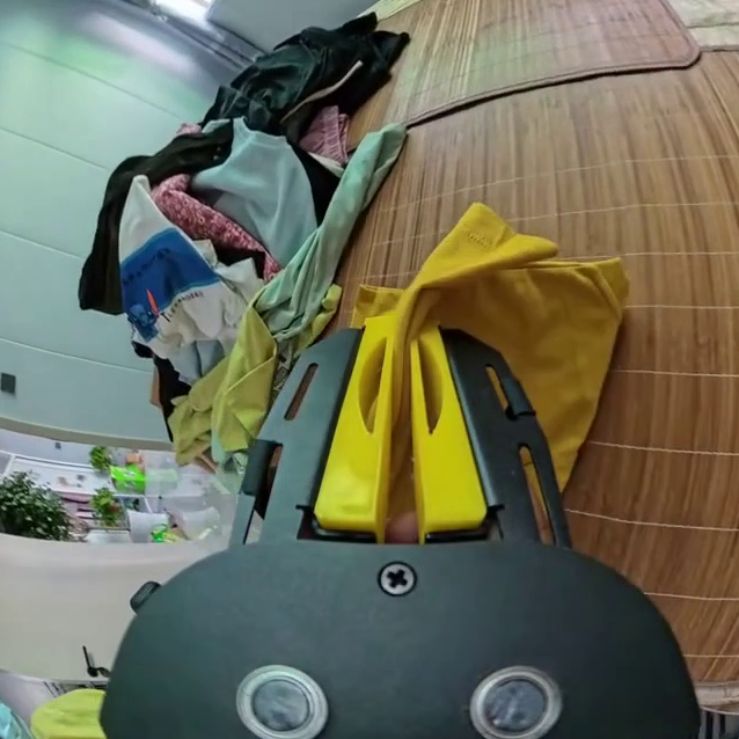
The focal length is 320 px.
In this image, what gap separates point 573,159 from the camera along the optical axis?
0.307 meters

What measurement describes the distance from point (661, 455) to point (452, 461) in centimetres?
30.5

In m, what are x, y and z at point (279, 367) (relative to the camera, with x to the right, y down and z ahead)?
(-0.176, -0.002, 0.624)

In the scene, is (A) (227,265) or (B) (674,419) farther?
(A) (227,265)

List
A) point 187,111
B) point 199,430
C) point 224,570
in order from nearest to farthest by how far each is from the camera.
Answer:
point 224,570 → point 199,430 → point 187,111

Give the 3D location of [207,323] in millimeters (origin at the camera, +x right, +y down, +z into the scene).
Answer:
(-394, -103, 733)

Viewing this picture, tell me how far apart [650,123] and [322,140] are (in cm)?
69.0

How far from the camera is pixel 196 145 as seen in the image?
0.635 meters

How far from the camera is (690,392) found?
0.684 ft

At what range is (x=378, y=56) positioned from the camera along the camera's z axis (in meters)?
0.613

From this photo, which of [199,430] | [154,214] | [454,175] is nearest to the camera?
[454,175]

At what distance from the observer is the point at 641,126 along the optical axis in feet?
0.786

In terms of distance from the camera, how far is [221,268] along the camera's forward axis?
2.137ft

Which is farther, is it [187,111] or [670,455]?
[187,111]

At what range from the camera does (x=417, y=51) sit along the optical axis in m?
0.553

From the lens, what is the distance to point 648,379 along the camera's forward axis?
24.2 cm

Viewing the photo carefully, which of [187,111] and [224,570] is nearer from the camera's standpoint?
[224,570]

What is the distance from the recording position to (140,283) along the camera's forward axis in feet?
2.065

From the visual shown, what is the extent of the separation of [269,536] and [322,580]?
1.8cm

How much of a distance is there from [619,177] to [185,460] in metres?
1.246

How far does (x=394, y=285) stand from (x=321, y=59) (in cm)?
67.7

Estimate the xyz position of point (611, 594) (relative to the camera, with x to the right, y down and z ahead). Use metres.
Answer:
(0.041, 0.042, 0.039)

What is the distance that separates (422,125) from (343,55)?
400 mm
